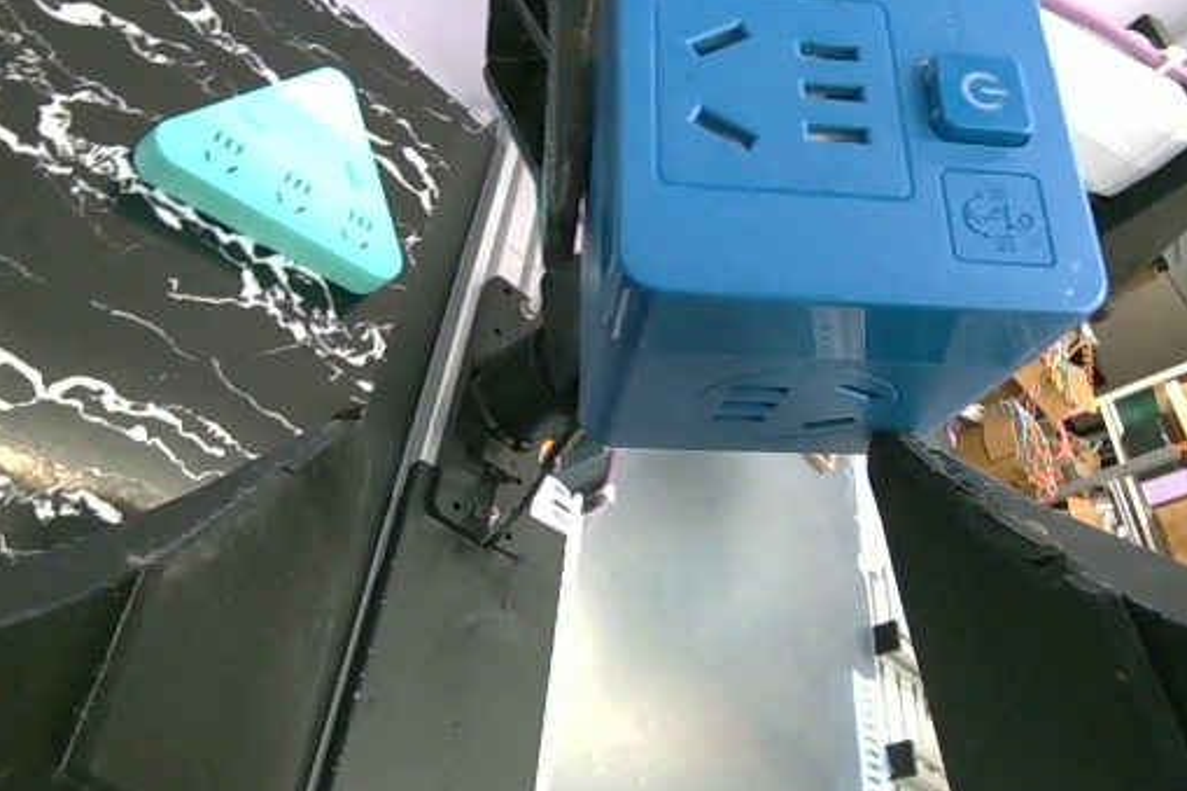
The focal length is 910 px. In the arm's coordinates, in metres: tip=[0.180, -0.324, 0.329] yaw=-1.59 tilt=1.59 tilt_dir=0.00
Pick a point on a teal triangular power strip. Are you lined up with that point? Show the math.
Teal triangular power strip: at (274, 164)
Spot straight below the gripper: (621, 455)
Gap right in the image ≈ -0.005 m
Gap up in the image ≈ 0.322 m
Image right, in the arm's axes = (cos(yaw), sin(yaw)) = (cos(-1.59), sin(-1.59)) = (-0.019, -1.000)
Image up, in the arm's axes = (-sin(yaw), cos(yaw)) = (1.000, -0.019)
Move = gap right · image right + gap up · image up = -0.005 · (-0.019, -1.000) + 0.322 · (1.000, -0.019) = (0.322, -0.001) m
New position = tip + move = (0.180, -0.324) + (0.322, -0.001) = (0.502, -0.325) m
Length of the move = √(0.322² + (-0.001)²) = 0.322 m
Lined up (within 0.02 m)? 0.322 ≥ 0.02, so no
